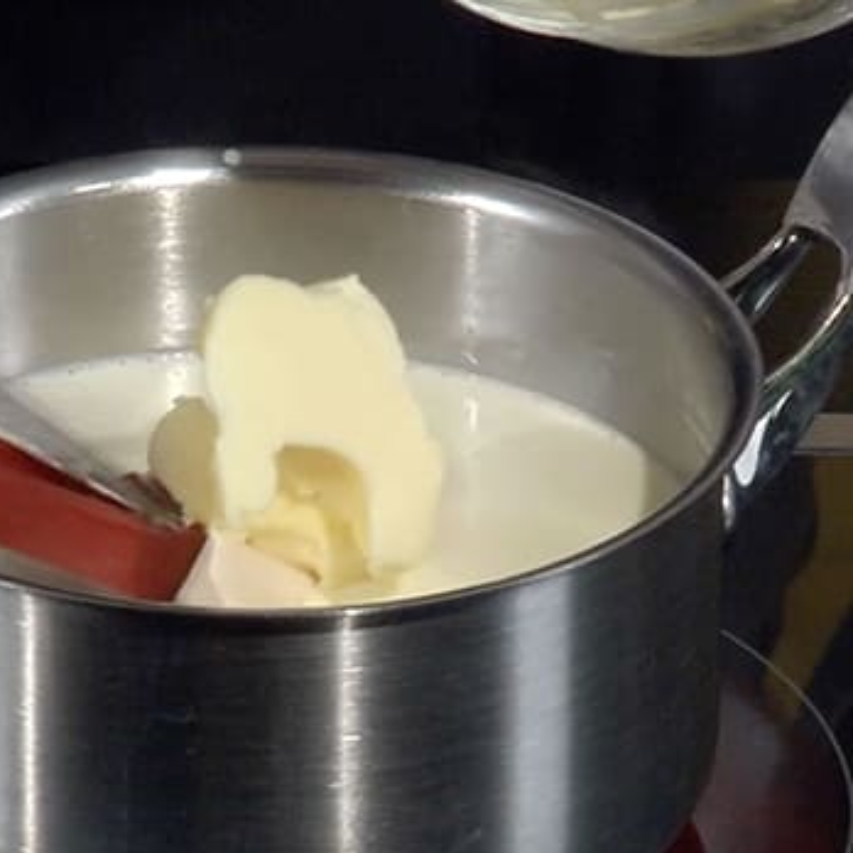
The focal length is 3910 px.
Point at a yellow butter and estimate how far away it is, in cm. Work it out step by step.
Pixel: (305, 432)
Edge pixels: (234, 283), (376, 577)
Apparent span = √((376 − 234)² + (577 − 283)²) = 326 px
Actual span ≈ 5.5 cm
Distance from the camera = focal length × actual span ÷ apparent span = 3910 × 5.5 ÷ 326 = 66.0 cm
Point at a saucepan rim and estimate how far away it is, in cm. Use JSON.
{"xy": [314, 170], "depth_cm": 75.0}
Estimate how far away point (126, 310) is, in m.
0.785
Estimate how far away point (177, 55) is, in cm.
81.2
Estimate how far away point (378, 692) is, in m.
0.604
